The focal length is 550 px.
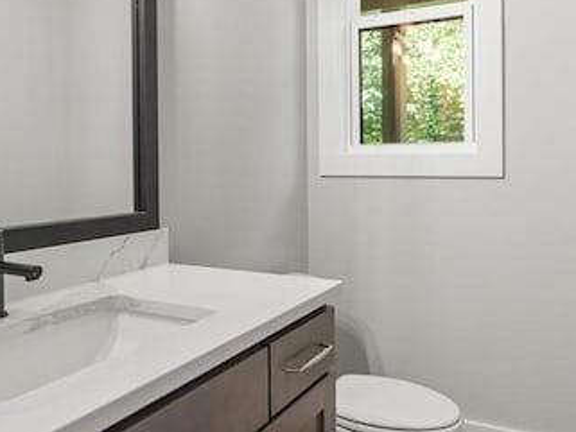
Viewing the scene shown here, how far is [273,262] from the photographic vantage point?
210 centimetres

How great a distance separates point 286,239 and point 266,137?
42 centimetres

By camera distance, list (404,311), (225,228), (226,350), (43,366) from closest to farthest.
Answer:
1. (226,350)
2. (43,366)
3. (225,228)
4. (404,311)

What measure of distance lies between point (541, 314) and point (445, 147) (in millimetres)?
680

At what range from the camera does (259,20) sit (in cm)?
195

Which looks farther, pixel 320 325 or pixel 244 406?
pixel 320 325

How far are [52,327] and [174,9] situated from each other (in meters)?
0.96

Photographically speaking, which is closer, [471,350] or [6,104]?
[6,104]

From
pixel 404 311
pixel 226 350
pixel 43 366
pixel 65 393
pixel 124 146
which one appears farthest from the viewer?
pixel 404 311

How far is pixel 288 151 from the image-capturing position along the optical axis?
2.17 meters

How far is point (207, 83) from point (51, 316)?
901 millimetres

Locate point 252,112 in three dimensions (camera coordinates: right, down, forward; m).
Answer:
(-0.12, -0.37, 1.94)

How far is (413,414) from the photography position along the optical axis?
1616 mm

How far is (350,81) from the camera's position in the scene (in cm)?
222

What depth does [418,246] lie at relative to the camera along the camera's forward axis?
6.95 feet

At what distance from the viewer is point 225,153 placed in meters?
1.82

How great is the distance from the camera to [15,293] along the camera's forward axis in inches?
46.4

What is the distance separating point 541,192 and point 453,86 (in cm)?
51

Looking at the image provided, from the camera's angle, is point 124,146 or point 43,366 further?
point 124,146

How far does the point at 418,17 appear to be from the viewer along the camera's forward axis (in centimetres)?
207

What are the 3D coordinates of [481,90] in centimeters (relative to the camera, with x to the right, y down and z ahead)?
(71, -46, 194)

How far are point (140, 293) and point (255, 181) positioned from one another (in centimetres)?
81

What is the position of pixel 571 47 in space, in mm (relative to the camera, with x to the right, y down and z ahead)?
(962, -572, 1783)
